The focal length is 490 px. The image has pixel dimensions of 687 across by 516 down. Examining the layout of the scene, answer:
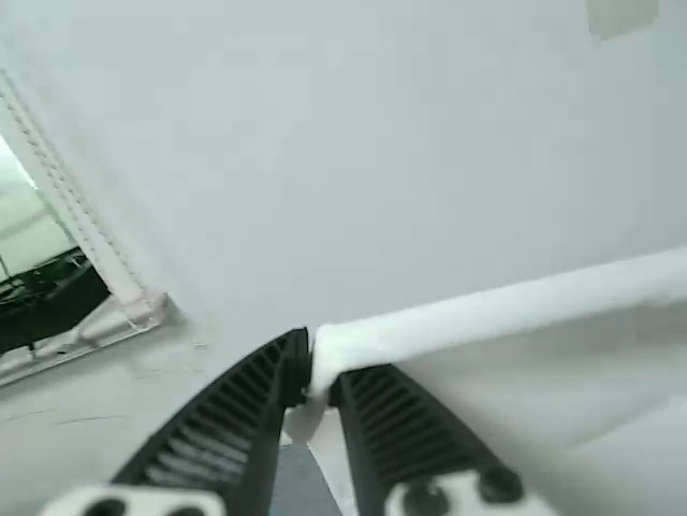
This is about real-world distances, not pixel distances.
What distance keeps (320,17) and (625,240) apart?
0.394m

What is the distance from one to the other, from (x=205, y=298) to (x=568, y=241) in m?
0.417

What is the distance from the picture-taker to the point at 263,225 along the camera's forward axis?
21.27 inches

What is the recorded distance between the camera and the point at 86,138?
1.692 feet

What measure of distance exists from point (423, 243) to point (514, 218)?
3.94 inches

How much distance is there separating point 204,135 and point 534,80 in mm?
331

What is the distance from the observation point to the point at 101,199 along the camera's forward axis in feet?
1.777

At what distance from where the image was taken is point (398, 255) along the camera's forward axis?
54.9 cm

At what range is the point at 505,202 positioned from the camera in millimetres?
522

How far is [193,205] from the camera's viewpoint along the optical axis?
53.6 centimetres

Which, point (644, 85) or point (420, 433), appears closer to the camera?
point (420, 433)

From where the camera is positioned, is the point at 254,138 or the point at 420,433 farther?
the point at 254,138

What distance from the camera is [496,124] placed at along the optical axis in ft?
1.609

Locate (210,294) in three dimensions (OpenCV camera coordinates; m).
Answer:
(-0.146, 0.047, 0.578)

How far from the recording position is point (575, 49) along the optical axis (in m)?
0.462

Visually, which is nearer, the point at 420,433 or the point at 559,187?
the point at 420,433

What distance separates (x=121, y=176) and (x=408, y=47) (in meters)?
0.326

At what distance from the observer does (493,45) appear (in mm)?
462

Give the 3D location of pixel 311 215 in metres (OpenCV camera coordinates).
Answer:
(-0.024, -0.042, 0.533)

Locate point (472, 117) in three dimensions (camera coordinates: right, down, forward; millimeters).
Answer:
(138, -135, 488)

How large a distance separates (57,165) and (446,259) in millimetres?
432
